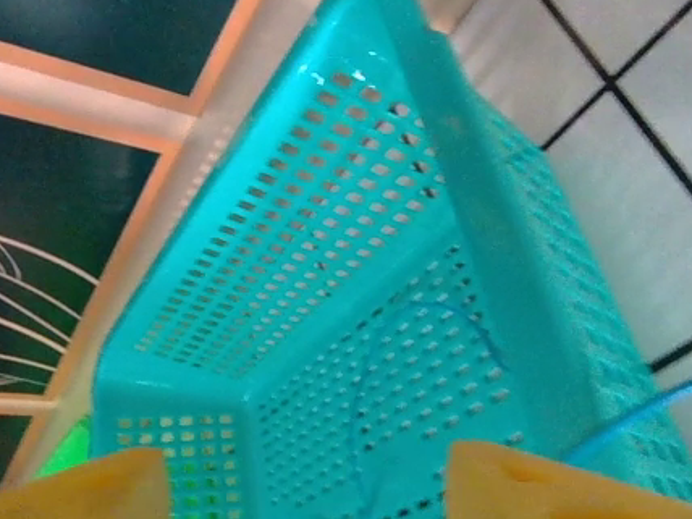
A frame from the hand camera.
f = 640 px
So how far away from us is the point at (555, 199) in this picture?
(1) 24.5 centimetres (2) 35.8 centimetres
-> (1)
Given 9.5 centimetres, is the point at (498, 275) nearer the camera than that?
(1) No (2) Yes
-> (1)
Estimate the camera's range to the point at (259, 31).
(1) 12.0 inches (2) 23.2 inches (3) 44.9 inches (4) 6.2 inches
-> (1)
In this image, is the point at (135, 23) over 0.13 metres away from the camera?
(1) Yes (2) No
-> (1)
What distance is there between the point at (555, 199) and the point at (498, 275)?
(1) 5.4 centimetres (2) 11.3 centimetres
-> (2)
